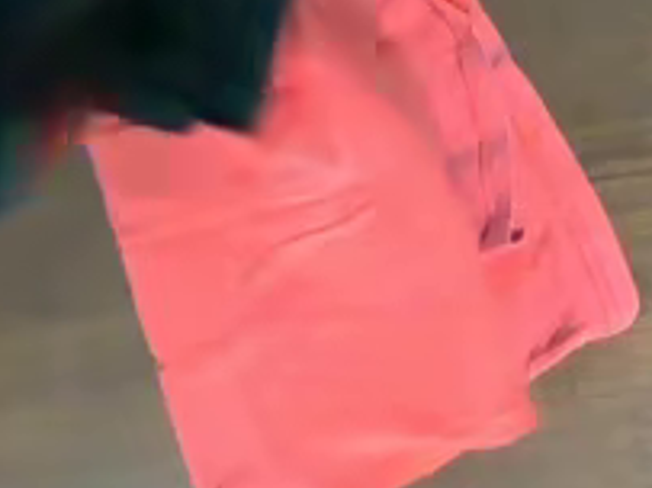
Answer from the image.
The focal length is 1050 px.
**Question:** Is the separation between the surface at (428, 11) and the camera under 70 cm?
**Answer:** yes

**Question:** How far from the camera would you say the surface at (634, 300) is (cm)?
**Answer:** 47.6 cm

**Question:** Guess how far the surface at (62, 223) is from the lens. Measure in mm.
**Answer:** 662 mm

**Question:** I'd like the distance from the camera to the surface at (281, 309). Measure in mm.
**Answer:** 540 mm

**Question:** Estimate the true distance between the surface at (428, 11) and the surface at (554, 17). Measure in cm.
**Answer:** 6.4 cm

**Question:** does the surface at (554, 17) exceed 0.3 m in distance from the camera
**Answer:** yes

